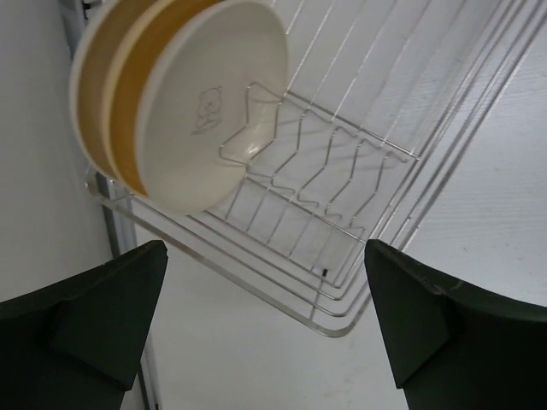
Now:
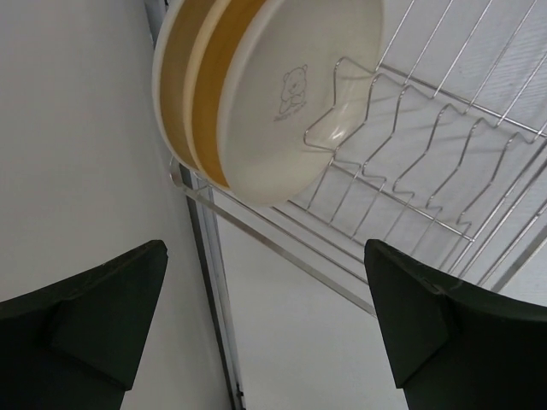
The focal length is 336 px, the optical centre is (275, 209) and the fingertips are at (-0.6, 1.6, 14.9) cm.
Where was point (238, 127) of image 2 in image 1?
[155, 137]
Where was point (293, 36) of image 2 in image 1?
[207, 60]
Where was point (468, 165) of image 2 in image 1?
[359, 178]
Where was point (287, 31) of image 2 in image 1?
[201, 55]
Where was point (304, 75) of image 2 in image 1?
[219, 95]
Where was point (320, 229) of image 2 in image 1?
[238, 238]
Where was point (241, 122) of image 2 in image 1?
[158, 133]
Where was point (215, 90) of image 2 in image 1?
[133, 102]
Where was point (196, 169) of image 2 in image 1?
[112, 175]
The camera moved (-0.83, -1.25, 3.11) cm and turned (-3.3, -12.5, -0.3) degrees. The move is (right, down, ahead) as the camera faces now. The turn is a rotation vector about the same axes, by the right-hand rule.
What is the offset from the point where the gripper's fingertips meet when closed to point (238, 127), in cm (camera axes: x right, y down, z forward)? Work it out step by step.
In image 1: (155, 137)
Lens distortion: small
With the camera's turn undone = (155, 137) rotated by (3.3, 12.5, 0.3) degrees = (232, 120)
Parallax in y = 120 - 127 = -7 px, too small to triangulate
Depth by eye ≈ 23.1 cm
Right of the camera = (x - centre x) * depth / focal length = (238 - 275) * 23.1 / 336 = -2.5 cm
Down from the camera = (y - centre y) * depth / focal length = (127 - 209) * 23.1 / 336 = -5.6 cm
From the fingertips = (right, down, depth) - fingertips = (-2.5, -5.6, 23.1) - (-0.6, 1.6, 14.9) = (-1.9, -7.2, 8.2) cm
Between the fingers? no
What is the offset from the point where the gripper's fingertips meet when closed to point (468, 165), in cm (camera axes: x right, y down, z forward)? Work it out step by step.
In image 1: (359, 178)
Lens distortion: small
With the camera's turn undone = (359, 178) rotated by (3.3, 12.5, 0.3) degrees = (444, 155)
Parallax in x = 444 - 468 = -24 px
Pixels from centre = 444 - 275 = 169 px
Depth = (focal length * move right - pixels from centre * move ahead) / parallax = (336 * (-0.83) - 169 * 3.11) / (-24) = (-278.88 - 525.59) / (-24) = -804.47 / (-24) = 33.5 cm
Right of the camera ≈ 19.5 cm
Down from the camera ≈ -4.5 cm
From the fingertips = (right, down, depth) - fingertips = (19.5, -4.5, 33.5) - (-0.6, 1.6, 14.9) = (20.1, -6.1, 18.6) cm
Between the fingers? no
